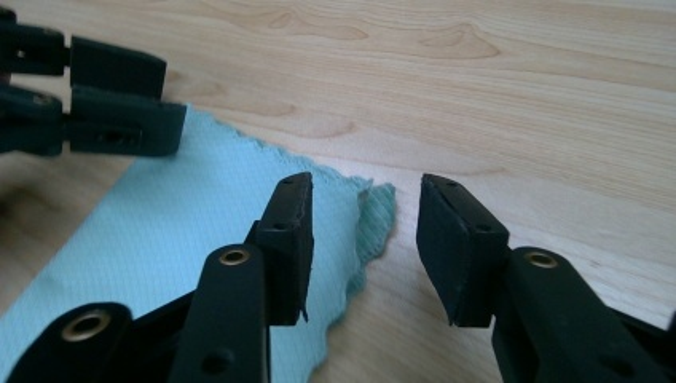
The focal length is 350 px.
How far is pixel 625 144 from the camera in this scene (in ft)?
0.415

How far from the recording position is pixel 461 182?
0.437 feet

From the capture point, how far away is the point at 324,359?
11.4 cm

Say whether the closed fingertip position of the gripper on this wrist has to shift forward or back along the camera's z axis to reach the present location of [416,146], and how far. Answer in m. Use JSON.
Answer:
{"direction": "forward", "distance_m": 0.033}

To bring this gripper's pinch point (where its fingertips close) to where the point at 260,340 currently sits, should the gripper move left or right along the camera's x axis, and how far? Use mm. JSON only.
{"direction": "left", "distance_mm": 20}

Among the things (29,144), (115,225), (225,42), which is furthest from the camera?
(225,42)

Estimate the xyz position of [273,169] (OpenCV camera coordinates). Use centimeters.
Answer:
(-2.8, -1.0, 15.3)

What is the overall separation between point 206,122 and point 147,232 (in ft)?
0.194

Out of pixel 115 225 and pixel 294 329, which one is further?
pixel 115 225

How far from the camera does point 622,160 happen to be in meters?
0.124

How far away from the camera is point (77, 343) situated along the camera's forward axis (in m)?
0.052

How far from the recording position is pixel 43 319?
133 millimetres

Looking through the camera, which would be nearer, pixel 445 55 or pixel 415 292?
pixel 415 292

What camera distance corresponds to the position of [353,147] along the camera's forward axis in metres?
0.152

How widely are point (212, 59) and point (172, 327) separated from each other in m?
0.178

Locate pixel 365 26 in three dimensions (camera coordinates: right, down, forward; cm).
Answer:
(1.6, -9.0, 18.8)

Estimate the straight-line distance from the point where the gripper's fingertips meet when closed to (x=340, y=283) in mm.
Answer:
28

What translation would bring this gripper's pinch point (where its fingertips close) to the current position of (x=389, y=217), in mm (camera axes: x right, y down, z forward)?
(11, 1, 19)

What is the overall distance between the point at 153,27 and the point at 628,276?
28.6cm

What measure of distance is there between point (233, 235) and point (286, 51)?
0.110 metres

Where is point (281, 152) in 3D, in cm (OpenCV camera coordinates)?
(-2.5, -1.8, 15.7)

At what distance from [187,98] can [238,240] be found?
0.101 meters

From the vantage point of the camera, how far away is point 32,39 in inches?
5.78

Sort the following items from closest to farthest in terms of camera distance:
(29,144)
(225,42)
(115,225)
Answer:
1. (29,144)
2. (115,225)
3. (225,42)

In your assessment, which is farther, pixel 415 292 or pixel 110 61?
pixel 110 61

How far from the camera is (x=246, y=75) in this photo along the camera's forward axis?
7.47 inches

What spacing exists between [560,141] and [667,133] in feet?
0.115
